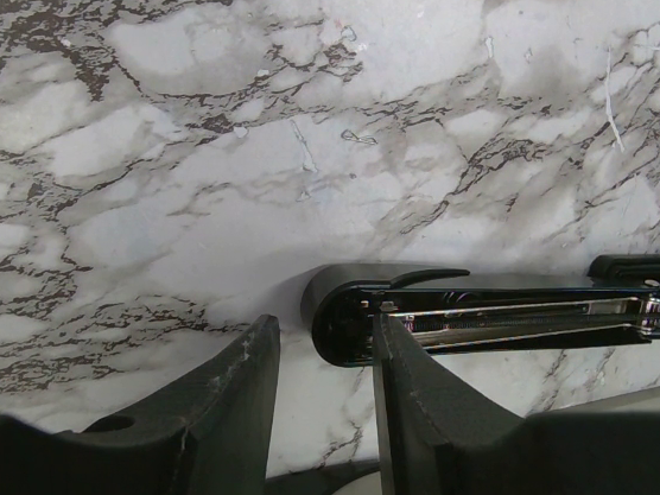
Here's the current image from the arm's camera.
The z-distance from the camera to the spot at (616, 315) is 19 centimetres.
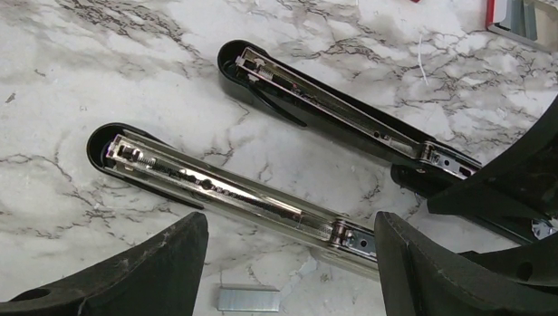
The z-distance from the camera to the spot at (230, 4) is 26 centimetres.
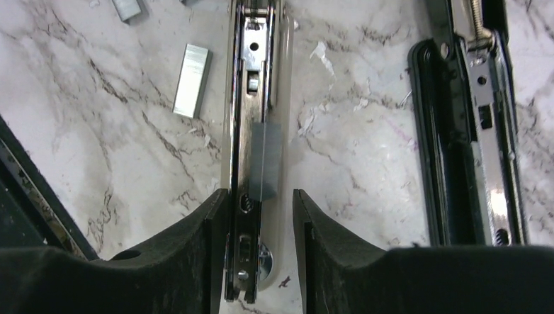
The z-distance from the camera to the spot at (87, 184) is 18 centimetres.
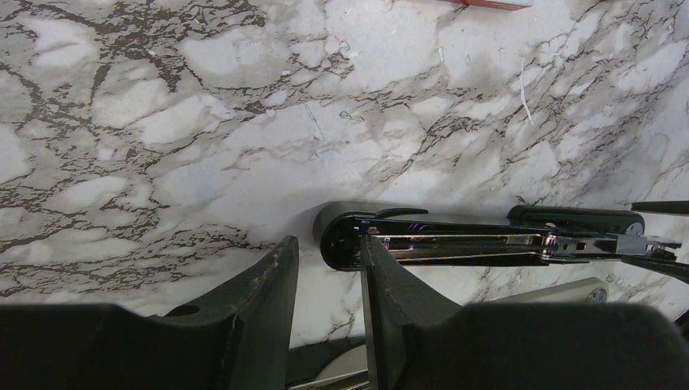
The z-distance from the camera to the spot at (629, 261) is 22 centimetres.
